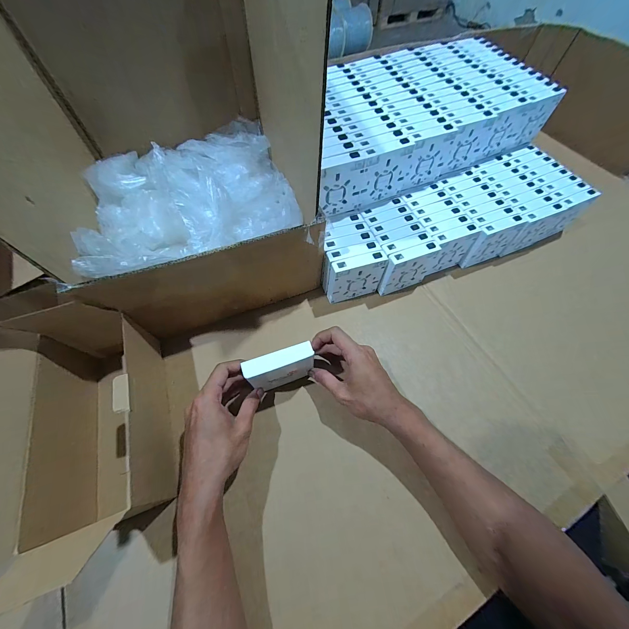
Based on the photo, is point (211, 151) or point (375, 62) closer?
point (211, 151)

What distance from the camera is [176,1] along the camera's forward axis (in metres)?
0.346

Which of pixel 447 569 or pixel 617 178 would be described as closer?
pixel 447 569

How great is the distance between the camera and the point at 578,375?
398mm

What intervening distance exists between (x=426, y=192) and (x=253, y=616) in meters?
0.617

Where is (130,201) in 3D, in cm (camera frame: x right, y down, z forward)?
(-26.2, -16.1, 38.2)

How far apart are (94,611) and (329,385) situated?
1.073 ft

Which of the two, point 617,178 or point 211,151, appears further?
point 617,178

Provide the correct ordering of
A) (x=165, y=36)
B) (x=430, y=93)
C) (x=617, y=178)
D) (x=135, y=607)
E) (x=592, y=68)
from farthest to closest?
(x=592, y=68) → (x=617, y=178) → (x=430, y=93) → (x=165, y=36) → (x=135, y=607)

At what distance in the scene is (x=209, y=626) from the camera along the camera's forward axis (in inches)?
8.73

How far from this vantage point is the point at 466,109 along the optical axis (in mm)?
444

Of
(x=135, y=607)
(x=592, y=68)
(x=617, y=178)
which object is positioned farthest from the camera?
(x=592, y=68)

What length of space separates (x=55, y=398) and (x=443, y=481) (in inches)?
17.32

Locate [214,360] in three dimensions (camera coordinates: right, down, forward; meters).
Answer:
(-0.148, 0.068, 0.397)

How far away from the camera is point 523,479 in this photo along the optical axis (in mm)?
339

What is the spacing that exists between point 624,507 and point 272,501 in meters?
0.937

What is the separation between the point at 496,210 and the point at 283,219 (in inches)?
14.24

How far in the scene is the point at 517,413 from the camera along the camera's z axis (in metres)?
0.377

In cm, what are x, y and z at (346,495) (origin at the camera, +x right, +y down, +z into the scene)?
(3.9, 22.1, 32.7)

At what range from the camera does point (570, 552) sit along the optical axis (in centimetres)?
25.5

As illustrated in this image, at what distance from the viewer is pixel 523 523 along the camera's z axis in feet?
0.873

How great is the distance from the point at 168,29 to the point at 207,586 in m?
0.645

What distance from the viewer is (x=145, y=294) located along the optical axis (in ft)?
1.097
